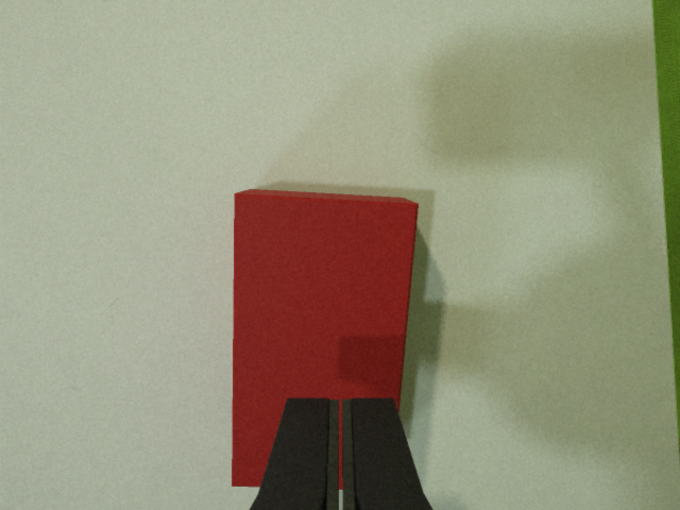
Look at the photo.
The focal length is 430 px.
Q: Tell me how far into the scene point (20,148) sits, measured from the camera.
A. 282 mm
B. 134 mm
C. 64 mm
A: B. 134 mm
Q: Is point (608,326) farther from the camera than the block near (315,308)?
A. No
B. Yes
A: B. Yes
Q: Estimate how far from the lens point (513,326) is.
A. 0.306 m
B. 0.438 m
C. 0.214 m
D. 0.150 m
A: D. 0.150 m
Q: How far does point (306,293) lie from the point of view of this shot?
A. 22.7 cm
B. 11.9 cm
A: B. 11.9 cm
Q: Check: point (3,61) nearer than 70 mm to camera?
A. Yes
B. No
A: B. No
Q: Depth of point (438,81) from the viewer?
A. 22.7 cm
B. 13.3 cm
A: B. 13.3 cm
